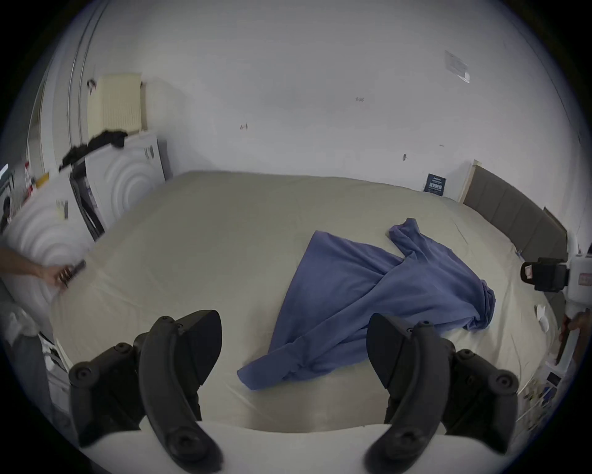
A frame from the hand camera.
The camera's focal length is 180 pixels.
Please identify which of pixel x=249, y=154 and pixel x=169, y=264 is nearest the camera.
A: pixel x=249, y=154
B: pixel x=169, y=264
B
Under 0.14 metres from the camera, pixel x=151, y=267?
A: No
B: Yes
A
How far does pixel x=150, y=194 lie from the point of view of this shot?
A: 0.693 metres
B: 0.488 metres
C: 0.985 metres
A
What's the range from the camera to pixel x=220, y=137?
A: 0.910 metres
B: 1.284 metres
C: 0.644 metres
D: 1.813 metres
A
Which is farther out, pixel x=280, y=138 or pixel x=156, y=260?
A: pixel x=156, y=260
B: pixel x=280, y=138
B
